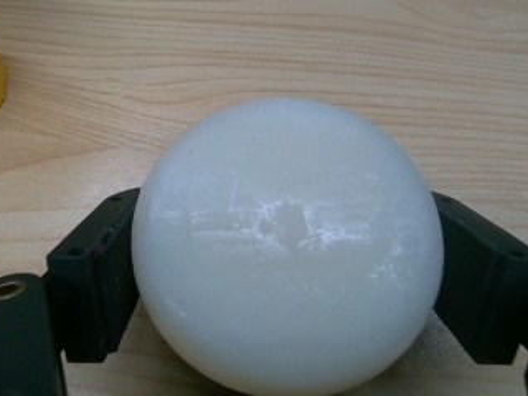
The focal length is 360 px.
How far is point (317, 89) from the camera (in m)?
0.14
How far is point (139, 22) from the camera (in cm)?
15.3
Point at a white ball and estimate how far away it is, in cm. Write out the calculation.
Position in the image: (287, 236)
Edges: (132, 245), (441, 245)
Size in pixels = 441 - 132 = 309 px
Physical size ≈ 5.6 cm
Distance = focal length × physical size / size in pixels = 360 × 5.6 / 309 = 6.5 cm
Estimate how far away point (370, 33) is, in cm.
14.9
